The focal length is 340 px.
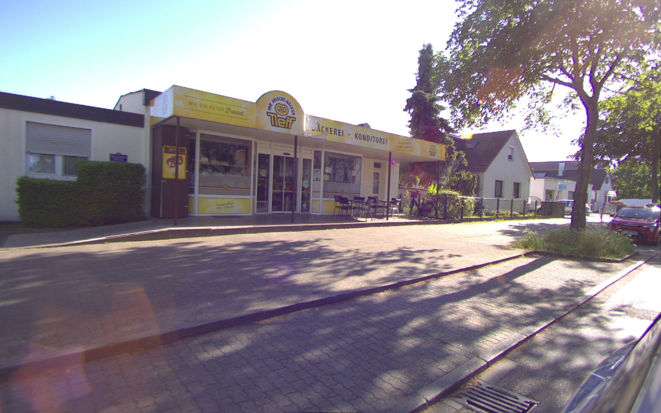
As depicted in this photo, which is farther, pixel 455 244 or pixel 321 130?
pixel 321 130

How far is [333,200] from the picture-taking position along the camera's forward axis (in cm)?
1400

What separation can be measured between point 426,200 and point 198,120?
38.3ft

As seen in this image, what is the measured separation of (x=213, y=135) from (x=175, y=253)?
6.31 meters

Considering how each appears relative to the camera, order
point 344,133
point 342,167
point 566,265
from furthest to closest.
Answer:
1. point 342,167
2. point 344,133
3. point 566,265

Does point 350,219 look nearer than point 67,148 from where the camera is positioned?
No

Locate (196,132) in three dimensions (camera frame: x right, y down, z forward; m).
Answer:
(-3.90, -2.02, 10.30)

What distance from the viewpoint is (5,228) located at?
7.27m

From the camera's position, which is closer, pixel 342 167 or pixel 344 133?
pixel 344 133

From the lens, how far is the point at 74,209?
26.2 ft

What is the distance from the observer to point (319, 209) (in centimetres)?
1364

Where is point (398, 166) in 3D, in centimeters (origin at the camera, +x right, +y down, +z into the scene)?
(378, -179, 1778)

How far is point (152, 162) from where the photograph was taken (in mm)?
10305

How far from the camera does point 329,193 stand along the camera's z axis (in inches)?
547

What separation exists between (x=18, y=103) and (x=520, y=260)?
12677 millimetres

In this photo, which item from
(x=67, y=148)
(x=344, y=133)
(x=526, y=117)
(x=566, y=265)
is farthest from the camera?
(x=526, y=117)

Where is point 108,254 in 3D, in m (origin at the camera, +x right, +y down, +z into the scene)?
(-3.79, 0.87, 5.95)

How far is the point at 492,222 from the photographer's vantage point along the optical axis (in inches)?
656

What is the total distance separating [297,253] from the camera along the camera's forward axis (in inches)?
274

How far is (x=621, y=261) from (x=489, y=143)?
61.9 ft

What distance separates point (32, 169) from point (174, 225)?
13.8ft

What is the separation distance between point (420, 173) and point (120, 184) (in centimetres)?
1673

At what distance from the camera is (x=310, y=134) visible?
10853 mm
